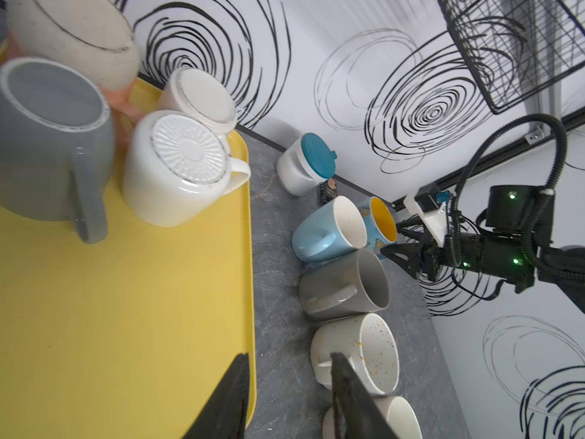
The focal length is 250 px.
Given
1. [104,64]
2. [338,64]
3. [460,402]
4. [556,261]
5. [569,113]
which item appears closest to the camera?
[104,64]

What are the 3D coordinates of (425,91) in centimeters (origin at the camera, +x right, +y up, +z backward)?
(26.7, 23.9, -49.6)

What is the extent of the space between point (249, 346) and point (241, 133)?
1.062 feet

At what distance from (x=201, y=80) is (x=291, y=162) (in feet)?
0.61

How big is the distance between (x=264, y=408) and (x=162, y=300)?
16.5 centimetres

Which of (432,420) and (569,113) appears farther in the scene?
(569,113)

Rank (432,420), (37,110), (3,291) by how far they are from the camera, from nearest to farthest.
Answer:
(37,110) < (3,291) < (432,420)

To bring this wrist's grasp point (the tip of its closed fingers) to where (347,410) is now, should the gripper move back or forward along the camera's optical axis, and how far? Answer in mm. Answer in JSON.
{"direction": "back", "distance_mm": 27}

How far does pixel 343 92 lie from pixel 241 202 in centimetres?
28.4

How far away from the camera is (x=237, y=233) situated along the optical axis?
0.34 metres

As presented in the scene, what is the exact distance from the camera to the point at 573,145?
24.12 inches

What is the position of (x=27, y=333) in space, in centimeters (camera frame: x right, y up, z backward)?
(-19.5, -7.8, -17.7)

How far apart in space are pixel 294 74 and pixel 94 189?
0.35 metres

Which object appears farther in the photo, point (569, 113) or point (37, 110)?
point (569, 113)

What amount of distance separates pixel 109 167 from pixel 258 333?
23.3 centimetres

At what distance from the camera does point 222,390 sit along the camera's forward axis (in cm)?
7.1

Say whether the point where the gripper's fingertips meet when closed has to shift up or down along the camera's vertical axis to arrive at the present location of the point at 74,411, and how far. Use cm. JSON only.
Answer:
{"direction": "down", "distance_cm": 8.1}

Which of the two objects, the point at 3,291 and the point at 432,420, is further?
the point at 432,420

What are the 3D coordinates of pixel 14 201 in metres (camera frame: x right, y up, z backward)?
(-0.211, 0.013, -0.185)

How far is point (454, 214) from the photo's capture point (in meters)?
0.38

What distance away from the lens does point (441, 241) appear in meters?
0.39

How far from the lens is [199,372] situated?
0.24 metres

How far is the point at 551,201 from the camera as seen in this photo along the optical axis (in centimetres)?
32.7

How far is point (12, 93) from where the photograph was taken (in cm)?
14.2

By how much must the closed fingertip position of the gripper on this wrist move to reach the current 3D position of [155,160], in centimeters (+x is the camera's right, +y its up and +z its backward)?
(-11.4, 9.9, -11.2)

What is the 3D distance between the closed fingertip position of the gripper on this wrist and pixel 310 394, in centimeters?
29.2

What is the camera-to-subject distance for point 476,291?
0.70 meters
